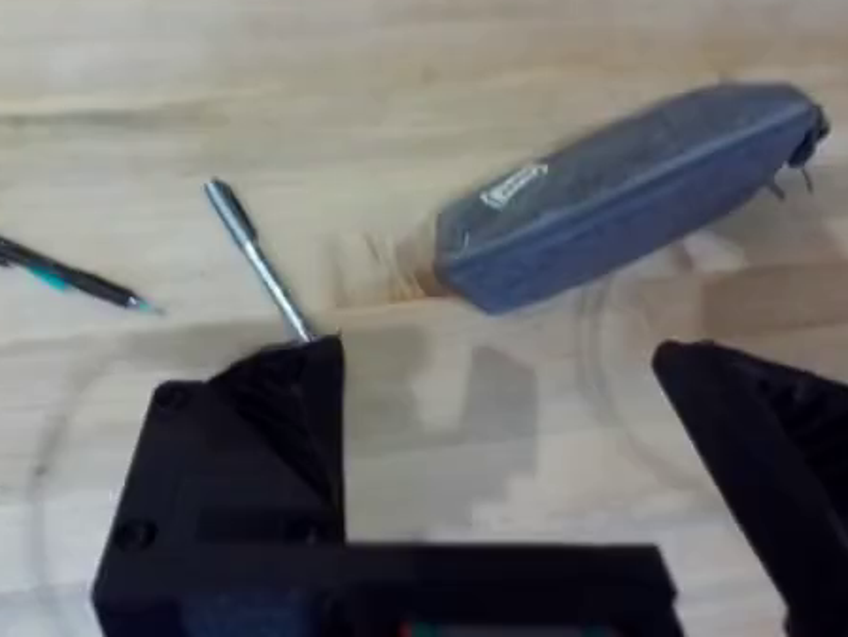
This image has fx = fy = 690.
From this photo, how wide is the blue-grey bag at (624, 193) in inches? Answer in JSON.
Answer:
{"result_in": 3.1}
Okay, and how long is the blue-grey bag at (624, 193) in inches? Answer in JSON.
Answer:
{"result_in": 8.6}
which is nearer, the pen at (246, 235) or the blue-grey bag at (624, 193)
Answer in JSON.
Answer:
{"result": "blue-grey bag"}
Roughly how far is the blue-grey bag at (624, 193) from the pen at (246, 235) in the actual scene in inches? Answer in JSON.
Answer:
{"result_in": 8.3}
